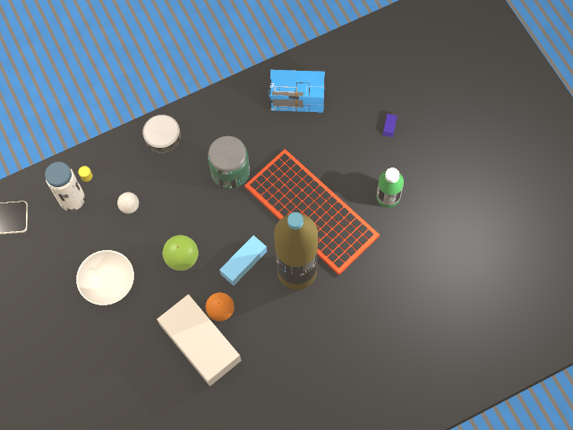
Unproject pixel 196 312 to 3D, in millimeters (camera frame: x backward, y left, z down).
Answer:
(-2175, 192, 207)

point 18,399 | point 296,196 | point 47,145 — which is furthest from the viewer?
point 47,145

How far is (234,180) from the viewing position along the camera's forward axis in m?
2.285

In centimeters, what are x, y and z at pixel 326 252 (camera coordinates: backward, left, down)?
(-225.3, -8.8, 8.2)

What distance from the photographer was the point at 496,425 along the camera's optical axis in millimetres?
2789

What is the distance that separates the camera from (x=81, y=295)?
7.368 ft

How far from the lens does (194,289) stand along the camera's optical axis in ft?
7.365

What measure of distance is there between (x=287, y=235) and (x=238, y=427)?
43.9 centimetres

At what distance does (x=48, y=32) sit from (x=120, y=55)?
25.2cm

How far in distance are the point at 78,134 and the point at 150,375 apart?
1187 mm

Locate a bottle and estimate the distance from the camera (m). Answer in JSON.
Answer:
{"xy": [389, 188], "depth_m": 2.220}

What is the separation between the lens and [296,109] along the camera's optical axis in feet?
7.852

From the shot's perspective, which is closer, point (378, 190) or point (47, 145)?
point (378, 190)

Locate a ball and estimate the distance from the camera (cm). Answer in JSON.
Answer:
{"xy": [128, 202], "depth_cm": 227.5}

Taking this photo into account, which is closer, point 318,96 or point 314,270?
point 314,270

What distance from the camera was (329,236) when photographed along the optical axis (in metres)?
2.269

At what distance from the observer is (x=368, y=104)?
240.5 cm

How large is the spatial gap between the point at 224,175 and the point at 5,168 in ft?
3.659

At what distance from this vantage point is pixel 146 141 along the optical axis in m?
2.346
